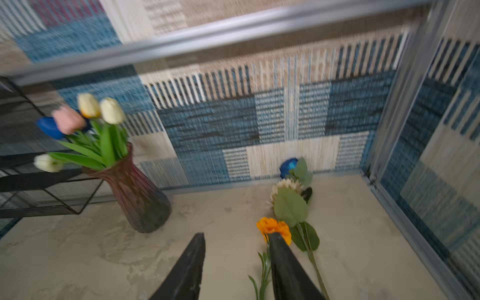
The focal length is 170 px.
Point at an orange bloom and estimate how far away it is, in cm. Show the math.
Location: (272, 225)
Edges: (258, 229), (290, 232)
Size in pixels = sqrt((290 - 258)^2 + (232 - 229)^2) = 32 px
Real size: about 6.4 cm
Depth = focal length * real size / size in pixels = 170 * 6.4 / 32 = 34.0 cm
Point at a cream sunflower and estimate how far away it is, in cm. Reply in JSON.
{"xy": [284, 183], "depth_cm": 39.2}
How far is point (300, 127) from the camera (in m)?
0.442
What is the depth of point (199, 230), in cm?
43.1
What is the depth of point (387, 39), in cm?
32.5
